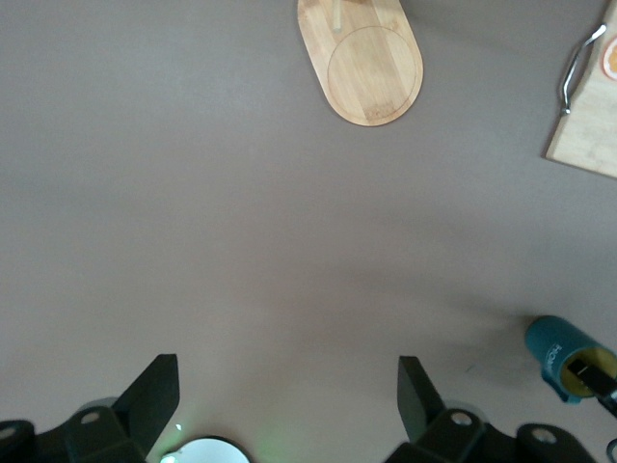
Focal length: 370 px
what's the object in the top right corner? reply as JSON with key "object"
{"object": "wooden board or tray with a metal handle"}
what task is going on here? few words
Unclear, possibly tabletop kitchenware handling
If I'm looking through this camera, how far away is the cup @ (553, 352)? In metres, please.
Close to 0.527 meters.
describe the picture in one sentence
A view down onto a plain grey surface with a rounded wooden board at the top, a wooden board or tray with a metal handle at the upper right, a teal cup-like container at the lower right, a white rounded object at the bottom, and black gripper parts along the bottom edge.
